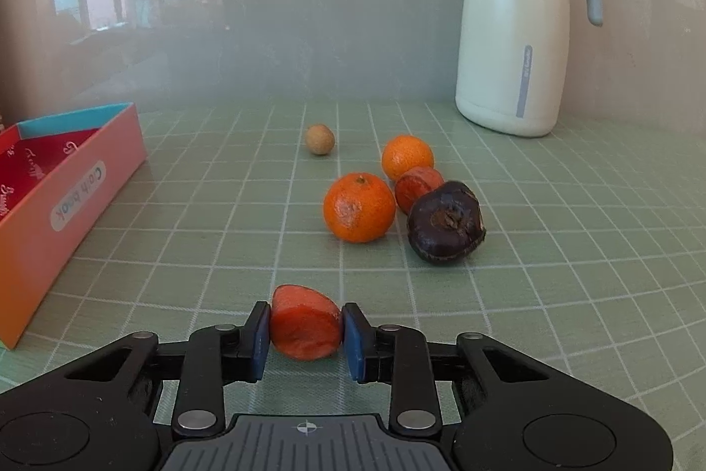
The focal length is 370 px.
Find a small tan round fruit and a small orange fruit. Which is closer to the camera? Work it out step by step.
Small tan round fruit: at (319, 138), depth ≈ 30.9 cm
Small orange fruit: at (358, 204), depth ≈ 20.3 cm
Compare the depths: 20.3 < 30.9
Closer to the camera: small orange fruit
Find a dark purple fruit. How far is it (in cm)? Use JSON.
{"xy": [445, 220], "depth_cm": 19.8}
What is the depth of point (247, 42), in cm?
44.3
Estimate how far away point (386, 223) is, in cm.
21.1
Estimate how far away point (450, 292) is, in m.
0.19
